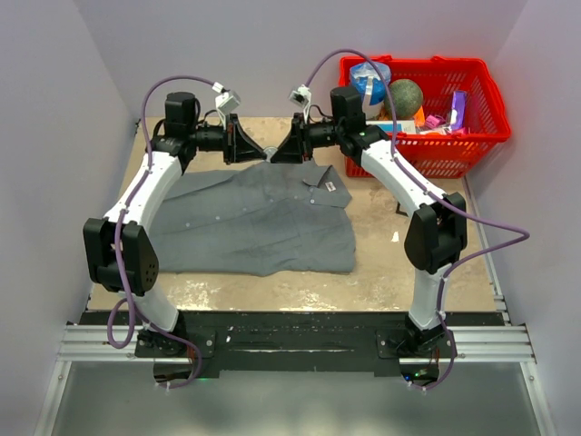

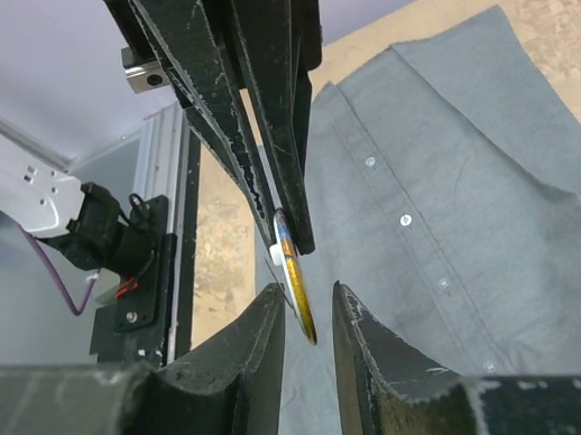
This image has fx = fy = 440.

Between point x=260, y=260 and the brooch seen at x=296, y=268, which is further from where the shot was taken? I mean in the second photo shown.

point x=260, y=260

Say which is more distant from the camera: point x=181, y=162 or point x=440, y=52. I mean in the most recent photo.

point x=181, y=162

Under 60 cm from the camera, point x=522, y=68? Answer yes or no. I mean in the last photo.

Yes

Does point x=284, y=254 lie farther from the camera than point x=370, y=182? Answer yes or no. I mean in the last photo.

No

